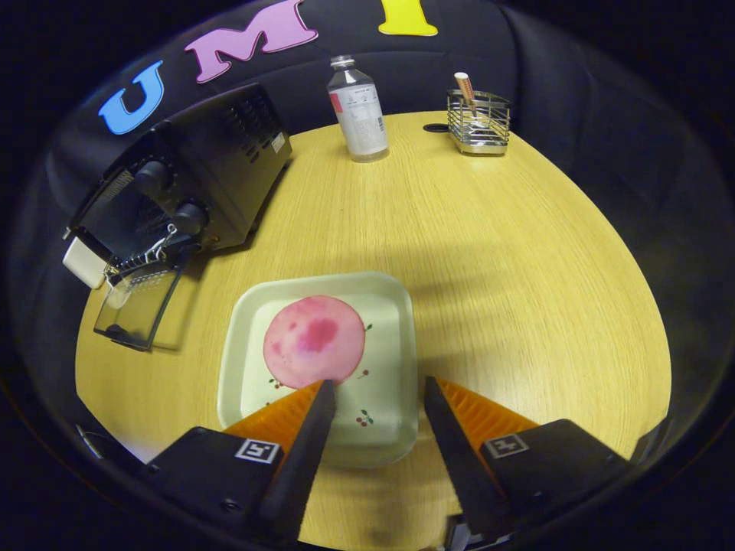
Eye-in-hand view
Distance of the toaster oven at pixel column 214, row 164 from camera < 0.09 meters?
No.
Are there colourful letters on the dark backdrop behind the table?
Yes, there are blue, pink and yellow letters on it.
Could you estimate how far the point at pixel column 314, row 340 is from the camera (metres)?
0.190 meters or so.
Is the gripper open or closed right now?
It's open.
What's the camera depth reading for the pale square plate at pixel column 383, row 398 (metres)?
0.153 meters from the camera.
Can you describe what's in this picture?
A gripper with orange and black fingers reaches toward a pale tray holding a round pink item on a wooden table, with a black toaster oven, a bottle and a small metal basket around it.
